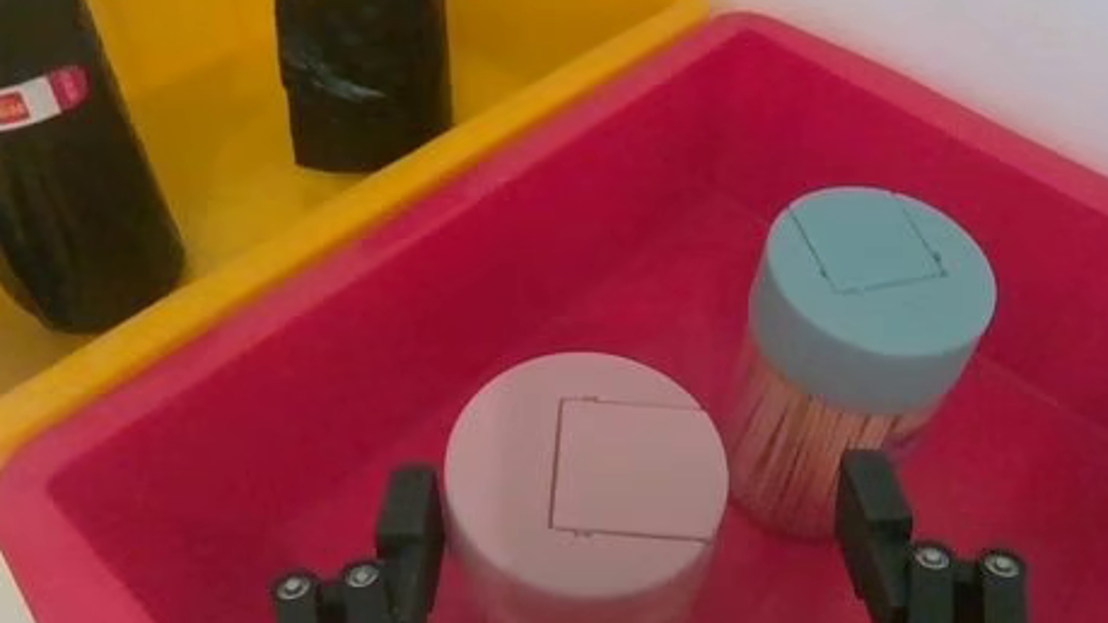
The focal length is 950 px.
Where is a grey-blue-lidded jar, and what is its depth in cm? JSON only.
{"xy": [875, 290], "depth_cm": 19.6}
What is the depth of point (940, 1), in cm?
26.9
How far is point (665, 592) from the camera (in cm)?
14.9
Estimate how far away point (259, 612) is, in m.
0.215
